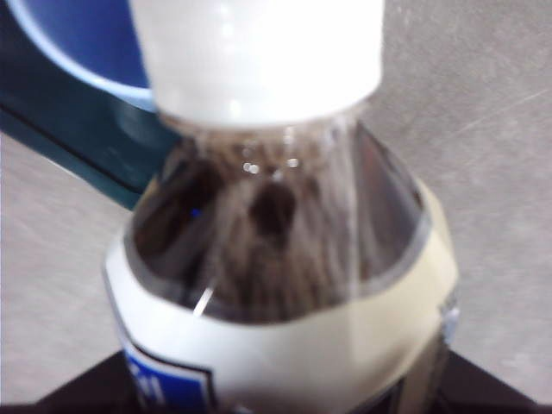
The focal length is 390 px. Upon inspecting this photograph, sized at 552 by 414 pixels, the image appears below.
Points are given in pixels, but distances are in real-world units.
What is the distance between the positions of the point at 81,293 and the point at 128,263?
0.154 meters

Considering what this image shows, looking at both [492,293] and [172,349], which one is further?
[492,293]

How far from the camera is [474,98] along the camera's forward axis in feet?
0.947

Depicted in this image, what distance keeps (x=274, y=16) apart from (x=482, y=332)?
29.3 centimetres

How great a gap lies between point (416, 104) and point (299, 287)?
0.727 feet

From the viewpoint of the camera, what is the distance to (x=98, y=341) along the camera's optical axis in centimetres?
22.5

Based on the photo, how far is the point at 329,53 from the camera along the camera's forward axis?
0.538ft

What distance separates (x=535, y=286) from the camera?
0.318 m

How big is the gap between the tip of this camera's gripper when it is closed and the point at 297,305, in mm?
37

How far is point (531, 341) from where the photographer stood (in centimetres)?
32.2

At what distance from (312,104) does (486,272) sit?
0.211 metres

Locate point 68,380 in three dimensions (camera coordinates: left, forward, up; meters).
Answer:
(0.122, 0.221, -0.100)

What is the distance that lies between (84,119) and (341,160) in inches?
5.74

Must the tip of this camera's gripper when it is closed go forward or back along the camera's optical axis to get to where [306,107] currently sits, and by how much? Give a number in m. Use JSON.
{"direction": "forward", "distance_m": 0.047}

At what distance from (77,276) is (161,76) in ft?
0.478

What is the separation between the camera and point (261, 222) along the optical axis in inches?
4.42

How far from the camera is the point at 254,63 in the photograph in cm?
11.9

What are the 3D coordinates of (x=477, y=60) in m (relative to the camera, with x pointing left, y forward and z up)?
(-0.143, 0.287, 0.107)

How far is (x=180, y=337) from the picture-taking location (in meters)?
0.061

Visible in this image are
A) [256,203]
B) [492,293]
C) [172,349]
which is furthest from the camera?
[492,293]

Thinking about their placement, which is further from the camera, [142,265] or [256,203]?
[256,203]

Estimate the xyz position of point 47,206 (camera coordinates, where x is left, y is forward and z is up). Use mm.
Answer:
(128, 212, 0)

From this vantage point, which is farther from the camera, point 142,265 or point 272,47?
point 272,47

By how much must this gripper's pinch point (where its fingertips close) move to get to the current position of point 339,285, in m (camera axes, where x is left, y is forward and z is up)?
(-0.017, 0.001, 0.004)

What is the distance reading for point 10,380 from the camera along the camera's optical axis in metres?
0.213

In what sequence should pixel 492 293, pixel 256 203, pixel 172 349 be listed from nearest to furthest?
pixel 172 349 → pixel 256 203 → pixel 492 293

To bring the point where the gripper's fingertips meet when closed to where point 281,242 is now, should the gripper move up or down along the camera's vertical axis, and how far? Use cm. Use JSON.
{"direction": "up", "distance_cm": 1.9}
